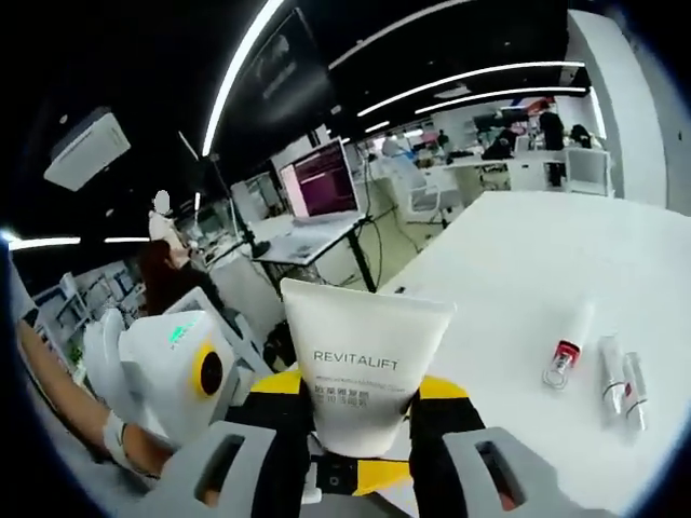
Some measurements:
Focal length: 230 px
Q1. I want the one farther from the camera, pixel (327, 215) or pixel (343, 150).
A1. pixel (327, 215)

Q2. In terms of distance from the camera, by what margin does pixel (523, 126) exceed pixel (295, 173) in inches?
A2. 86.7 inches

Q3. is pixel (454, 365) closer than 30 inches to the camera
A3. yes

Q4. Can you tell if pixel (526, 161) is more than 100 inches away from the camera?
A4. no

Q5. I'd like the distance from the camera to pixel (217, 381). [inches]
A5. 3.4 inches

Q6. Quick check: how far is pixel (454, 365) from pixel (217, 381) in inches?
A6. 11.6 inches

